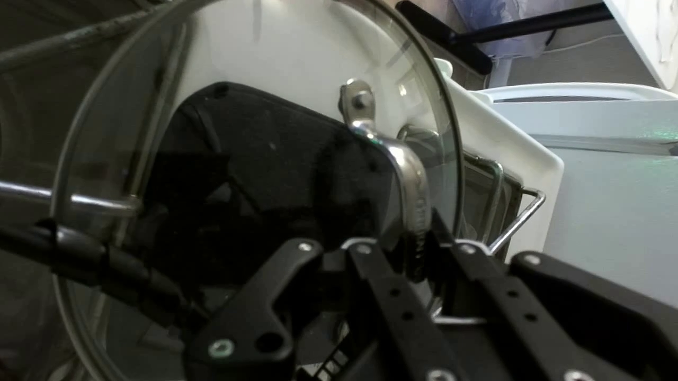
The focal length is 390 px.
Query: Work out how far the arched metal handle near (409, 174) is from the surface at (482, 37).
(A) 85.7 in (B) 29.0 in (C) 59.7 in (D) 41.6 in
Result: C
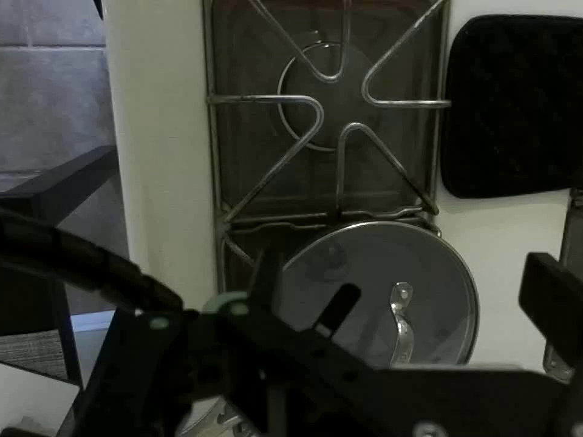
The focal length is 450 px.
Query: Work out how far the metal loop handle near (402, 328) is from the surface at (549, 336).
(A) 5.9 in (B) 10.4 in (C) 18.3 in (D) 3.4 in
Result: B
